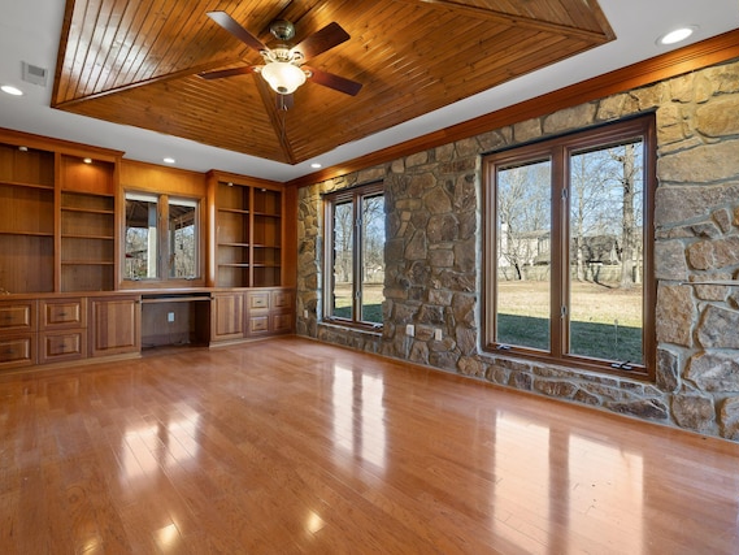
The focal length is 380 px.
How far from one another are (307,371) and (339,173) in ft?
9.48

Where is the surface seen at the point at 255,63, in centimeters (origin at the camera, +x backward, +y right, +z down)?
(-307, -95, -177)

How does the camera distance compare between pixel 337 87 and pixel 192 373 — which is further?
pixel 192 373

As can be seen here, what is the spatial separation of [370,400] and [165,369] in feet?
8.10

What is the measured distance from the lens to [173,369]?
414 centimetres

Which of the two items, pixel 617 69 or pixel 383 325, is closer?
pixel 617 69

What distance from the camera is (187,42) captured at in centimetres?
274

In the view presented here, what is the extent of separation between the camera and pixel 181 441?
2383mm

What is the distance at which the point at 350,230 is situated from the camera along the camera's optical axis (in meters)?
5.63

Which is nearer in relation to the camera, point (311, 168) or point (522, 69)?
point (522, 69)

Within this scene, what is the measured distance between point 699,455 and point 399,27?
3.39 metres

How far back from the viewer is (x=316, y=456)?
2254 mm

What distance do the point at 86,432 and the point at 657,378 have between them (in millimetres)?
4060

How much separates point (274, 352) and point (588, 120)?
424 centimetres

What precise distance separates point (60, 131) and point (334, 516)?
4.78 metres

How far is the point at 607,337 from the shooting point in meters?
3.24

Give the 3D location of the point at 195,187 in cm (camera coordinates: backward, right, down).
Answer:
(-567, -268, -138)

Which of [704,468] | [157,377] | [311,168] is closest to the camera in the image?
[704,468]

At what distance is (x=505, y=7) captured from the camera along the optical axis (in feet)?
7.81

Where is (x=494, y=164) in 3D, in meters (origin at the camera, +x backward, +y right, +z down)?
(-3.92, 1.26, -1.15)

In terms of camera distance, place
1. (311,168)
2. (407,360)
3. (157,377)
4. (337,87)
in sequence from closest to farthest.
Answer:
(337,87), (157,377), (407,360), (311,168)

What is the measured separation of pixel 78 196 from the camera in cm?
465

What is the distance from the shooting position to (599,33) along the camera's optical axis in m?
2.52
